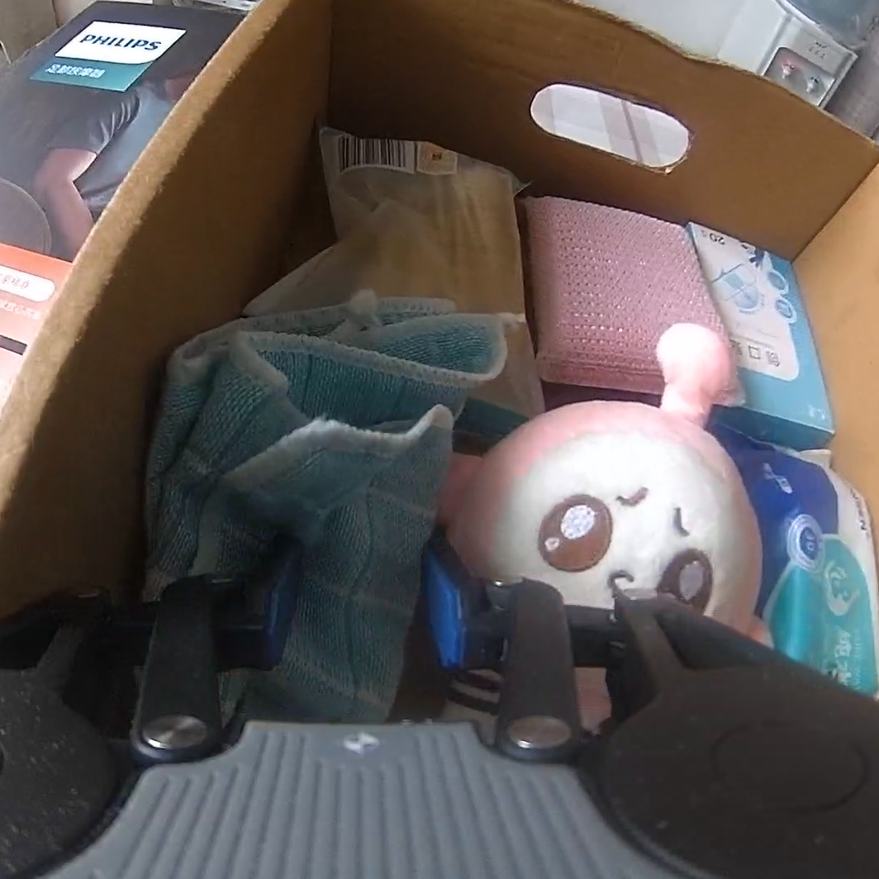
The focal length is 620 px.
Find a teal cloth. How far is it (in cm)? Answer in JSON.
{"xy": [258, 454], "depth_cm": 13.7}
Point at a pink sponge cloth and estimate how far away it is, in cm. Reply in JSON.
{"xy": [616, 278], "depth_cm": 23.6}
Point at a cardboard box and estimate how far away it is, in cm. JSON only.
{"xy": [368, 44], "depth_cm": 23.7}
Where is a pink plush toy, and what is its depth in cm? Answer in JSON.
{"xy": [598, 495], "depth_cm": 15.0}
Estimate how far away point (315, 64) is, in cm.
22.5
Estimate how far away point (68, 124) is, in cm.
36.7
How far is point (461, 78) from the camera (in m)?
0.245
